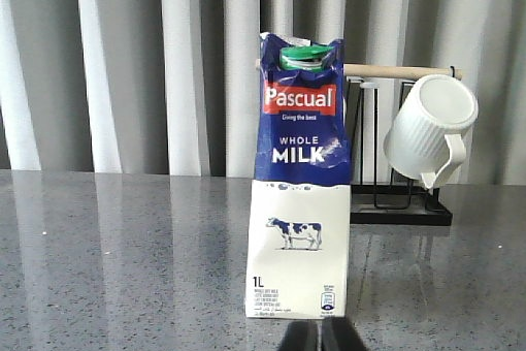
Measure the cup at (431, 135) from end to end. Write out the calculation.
True span ≈ 12.0 cm
Opposite edges: (409, 177), (460, 82)
Span in the image = √((460 - 409)² + (177 - 82)²) = 108 px
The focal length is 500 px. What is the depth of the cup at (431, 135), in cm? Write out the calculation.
Distance = focal length · true span / span in the image = 500 · 12.0 / 108 = 55.6 cm
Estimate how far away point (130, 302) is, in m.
0.392
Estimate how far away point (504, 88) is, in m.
0.778
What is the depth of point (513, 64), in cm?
76.6
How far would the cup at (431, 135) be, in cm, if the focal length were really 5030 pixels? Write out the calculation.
Distance = focal length · true span / span in the image = 5030 · 12.0 / 108 = 558.9 cm
